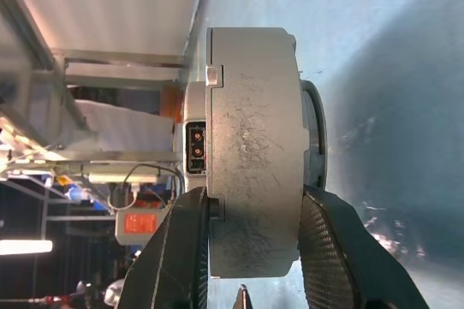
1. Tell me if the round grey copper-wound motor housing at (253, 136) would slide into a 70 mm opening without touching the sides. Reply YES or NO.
YES
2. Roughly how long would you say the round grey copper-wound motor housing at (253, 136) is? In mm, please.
78 mm
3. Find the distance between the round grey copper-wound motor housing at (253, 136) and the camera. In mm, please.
91 mm
